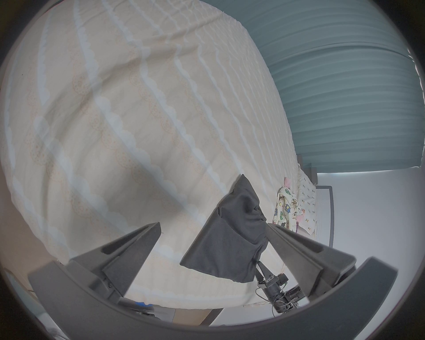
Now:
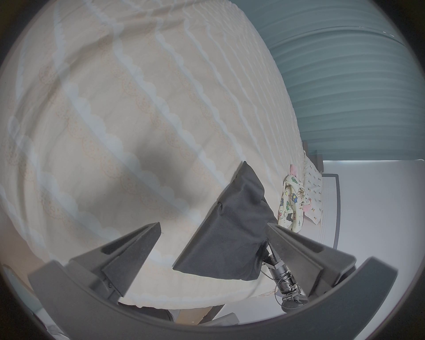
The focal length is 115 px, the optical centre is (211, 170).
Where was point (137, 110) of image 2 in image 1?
[162, 130]
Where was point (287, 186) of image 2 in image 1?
[281, 198]
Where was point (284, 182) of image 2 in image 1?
[278, 194]
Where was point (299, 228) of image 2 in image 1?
hidden
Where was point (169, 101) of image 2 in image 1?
[186, 123]
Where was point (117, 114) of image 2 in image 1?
[146, 132]
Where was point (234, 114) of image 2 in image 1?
[236, 134]
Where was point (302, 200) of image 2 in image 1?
[295, 210]
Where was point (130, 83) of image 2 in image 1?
[156, 106]
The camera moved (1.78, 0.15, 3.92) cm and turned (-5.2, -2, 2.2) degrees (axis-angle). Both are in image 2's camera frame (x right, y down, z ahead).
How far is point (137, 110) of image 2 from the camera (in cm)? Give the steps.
Match in image 1: (162, 130)
Lens distortion: too large to triangulate
Depth by eye ~ 11.1 cm
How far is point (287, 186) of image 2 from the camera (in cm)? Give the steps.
Match in image 1: (281, 198)
Lens distortion: too large to triangulate
Depth by eye ~ 48.7 cm
